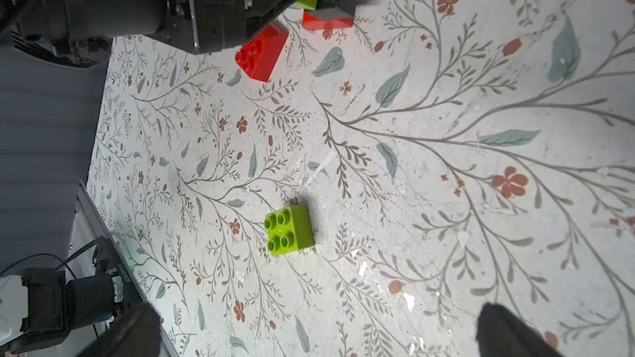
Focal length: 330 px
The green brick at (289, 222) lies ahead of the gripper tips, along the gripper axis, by 14cm.
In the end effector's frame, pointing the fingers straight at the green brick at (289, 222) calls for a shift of 3cm to the left and 8cm down.
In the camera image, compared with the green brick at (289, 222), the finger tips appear lower.
